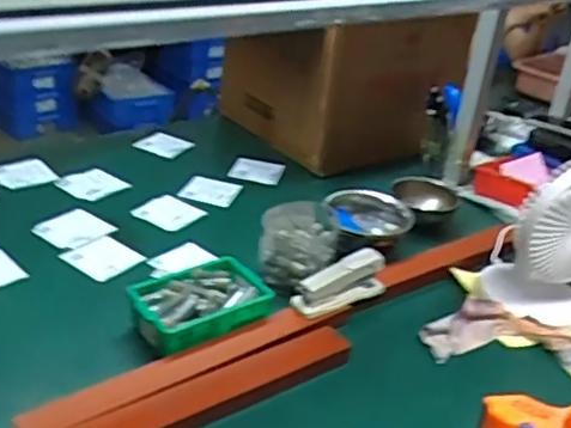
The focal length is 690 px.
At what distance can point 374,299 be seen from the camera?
34.36 inches

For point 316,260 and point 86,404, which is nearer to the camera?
point 86,404

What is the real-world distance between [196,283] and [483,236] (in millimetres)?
396

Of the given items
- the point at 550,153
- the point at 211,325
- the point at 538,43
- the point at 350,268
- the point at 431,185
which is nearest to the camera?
the point at 211,325

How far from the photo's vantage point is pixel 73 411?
2.104ft

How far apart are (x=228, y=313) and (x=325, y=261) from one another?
18.9 centimetres

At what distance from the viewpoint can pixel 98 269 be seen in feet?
2.92

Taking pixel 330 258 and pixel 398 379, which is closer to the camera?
pixel 398 379

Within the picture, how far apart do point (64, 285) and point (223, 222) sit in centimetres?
27.4

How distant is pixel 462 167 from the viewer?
1173 millimetres

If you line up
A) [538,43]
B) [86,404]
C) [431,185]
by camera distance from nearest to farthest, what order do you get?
[86,404] < [431,185] < [538,43]

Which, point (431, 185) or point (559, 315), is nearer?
point (559, 315)

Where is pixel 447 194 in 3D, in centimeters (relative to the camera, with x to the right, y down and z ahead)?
(25.9, -3.2, 111.8)

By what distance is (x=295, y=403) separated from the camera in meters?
0.73

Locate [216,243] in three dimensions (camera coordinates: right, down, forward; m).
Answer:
(-0.100, 0.042, 0.997)

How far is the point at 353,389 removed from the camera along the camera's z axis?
2.476 ft

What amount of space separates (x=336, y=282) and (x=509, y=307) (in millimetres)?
222

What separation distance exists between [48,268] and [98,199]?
205 mm

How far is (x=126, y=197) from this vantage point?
109.8 centimetres

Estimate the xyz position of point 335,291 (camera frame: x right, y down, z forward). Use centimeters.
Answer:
(6.0, 9.3, 83.2)

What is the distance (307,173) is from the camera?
1.24 metres

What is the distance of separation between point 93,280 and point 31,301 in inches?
3.13

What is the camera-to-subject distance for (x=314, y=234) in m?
0.91
